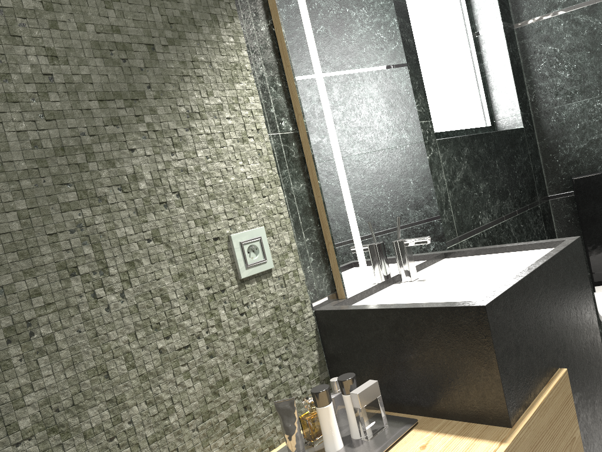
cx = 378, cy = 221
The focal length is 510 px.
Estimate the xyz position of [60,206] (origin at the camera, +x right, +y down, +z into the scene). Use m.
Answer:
(-0.70, -0.03, 1.13)

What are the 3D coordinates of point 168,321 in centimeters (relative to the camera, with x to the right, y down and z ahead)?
(-52, 25, 128)

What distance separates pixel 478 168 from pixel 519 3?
131 centimetres

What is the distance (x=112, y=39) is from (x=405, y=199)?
1158 millimetres

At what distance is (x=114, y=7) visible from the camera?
50.4 inches

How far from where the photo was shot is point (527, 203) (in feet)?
10.2

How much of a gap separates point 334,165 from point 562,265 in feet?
2.74

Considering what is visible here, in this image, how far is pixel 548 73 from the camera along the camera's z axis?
326 cm

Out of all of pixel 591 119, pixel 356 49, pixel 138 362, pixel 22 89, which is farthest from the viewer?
pixel 591 119

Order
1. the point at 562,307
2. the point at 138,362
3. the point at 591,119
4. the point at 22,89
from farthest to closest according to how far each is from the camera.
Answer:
1. the point at 591,119
2. the point at 562,307
3. the point at 138,362
4. the point at 22,89

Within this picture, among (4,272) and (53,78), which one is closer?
(4,272)

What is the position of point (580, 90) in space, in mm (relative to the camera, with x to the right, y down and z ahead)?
(1269, -825, 3217)

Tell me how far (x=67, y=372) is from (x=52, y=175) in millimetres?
427

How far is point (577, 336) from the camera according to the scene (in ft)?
5.69

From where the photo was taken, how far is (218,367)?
4.51 ft

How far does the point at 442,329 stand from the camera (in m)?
1.37

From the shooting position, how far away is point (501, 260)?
2.05 m

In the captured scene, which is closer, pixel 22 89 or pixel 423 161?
pixel 22 89

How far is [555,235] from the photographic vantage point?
338cm

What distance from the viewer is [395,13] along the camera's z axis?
7.13ft

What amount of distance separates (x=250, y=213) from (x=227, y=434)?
0.61 meters

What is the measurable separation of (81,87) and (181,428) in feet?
2.79

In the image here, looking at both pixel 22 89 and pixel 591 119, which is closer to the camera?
pixel 22 89
